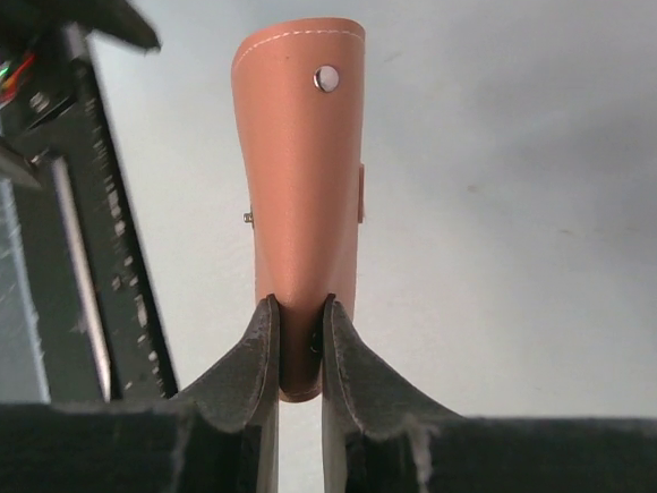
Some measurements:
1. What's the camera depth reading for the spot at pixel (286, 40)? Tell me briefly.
Looks like 12.5cm.
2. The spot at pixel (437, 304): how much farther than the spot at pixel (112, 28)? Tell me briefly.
Estimated 8.1cm.
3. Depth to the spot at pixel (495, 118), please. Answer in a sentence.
The depth is 29.8cm.
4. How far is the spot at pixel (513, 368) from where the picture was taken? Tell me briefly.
About 27.8cm.
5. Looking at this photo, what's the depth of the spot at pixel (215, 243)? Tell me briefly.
36.5cm.
